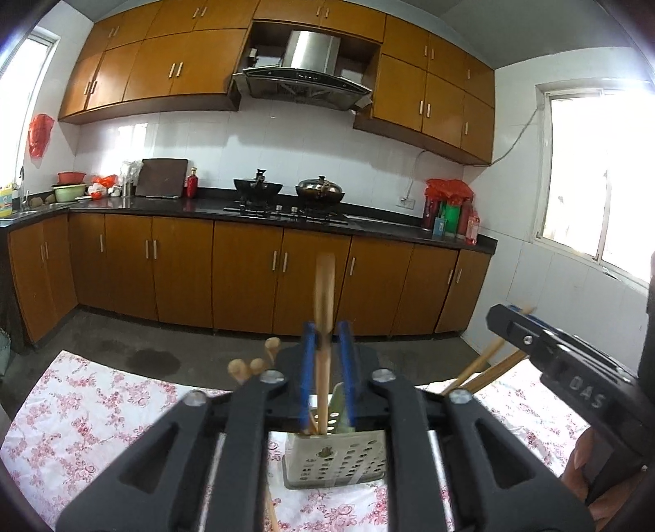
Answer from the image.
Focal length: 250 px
The camera sees point (192, 367) at a depth of 113 cm.
A straight line from the pale green perforated utensil holder near (336, 463) to point (458, 311) would be 187 cm long.
Along the camera's viewing axis, the wooden chopstick near (324, 327) is 12 cm out.
Looking through the camera, the pale green perforated utensil holder near (336, 463) is about 20 cm away.
The camera sees point (310, 166) at a depth of 177 cm.
Point (458, 311) appears at a camera distance of 176 cm.
In camera coordinates, point (455, 190) has a depth of 182 cm.
